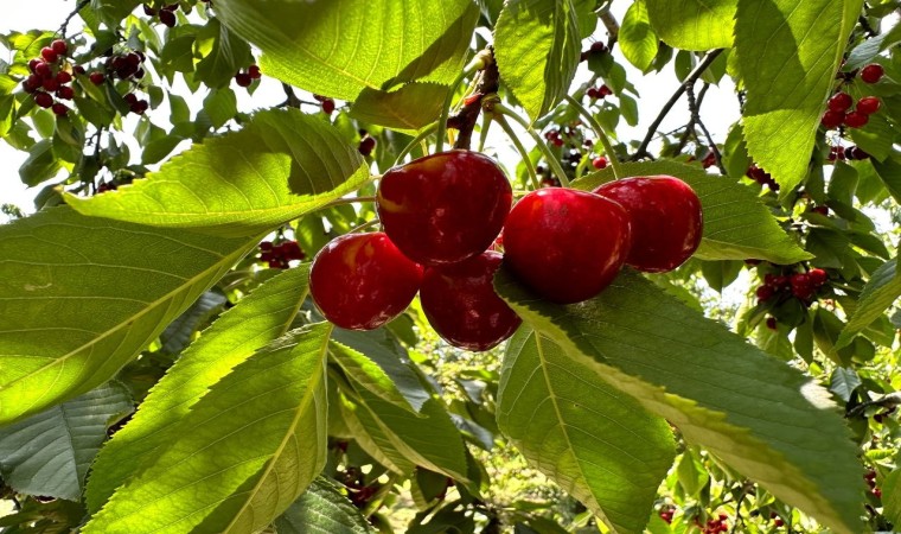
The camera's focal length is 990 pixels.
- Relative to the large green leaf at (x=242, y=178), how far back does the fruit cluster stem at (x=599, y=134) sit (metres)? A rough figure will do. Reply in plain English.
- About 0.04 m further away.
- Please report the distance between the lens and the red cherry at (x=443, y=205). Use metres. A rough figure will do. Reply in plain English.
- Depth: 0.18 m.
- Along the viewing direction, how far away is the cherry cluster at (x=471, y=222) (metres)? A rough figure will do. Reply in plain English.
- I'd say 0.18 m.
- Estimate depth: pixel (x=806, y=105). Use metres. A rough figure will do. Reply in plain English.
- Approximately 0.21 m.
